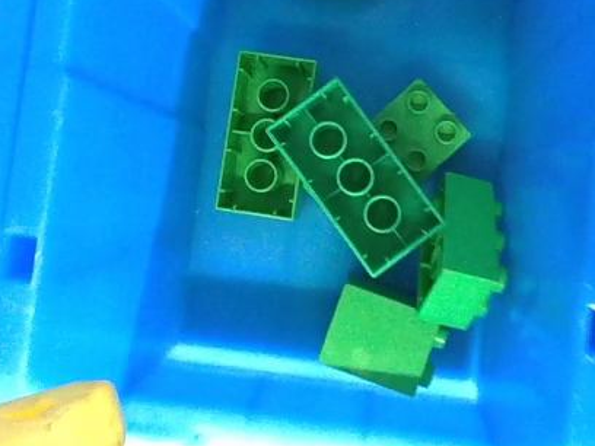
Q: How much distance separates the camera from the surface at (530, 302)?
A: 171 millimetres
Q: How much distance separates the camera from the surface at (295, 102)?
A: 228 millimetres
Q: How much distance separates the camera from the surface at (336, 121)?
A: 202 millimetres
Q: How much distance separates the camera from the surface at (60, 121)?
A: 146 millimetres
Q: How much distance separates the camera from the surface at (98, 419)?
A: 94 millimetres
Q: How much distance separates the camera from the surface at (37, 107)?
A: 146 millimetres
